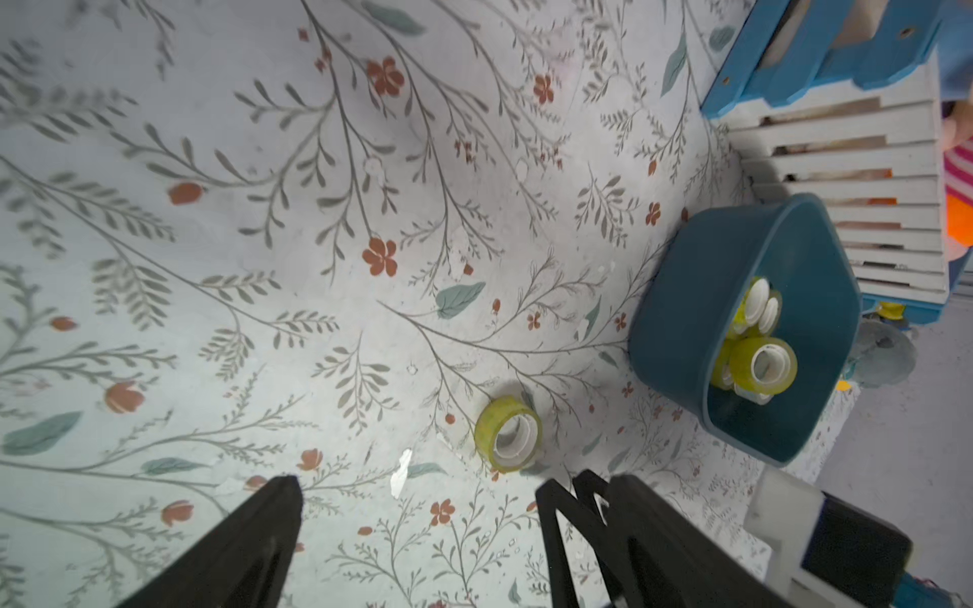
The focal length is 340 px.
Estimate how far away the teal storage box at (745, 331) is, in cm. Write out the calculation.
Real span ≈ 16.1 cm
Edges: (700, 420), (814, 195)
Apparent span = √((814 − 700)² + (420 − 195)²) = 252 px
Depth = focal length × real span ÷ apparent span = 340 × 16.1 ÷ 252 = 21.7 cm
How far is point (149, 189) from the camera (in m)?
0.127
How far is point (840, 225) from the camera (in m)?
0.302
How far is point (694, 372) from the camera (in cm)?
22.2
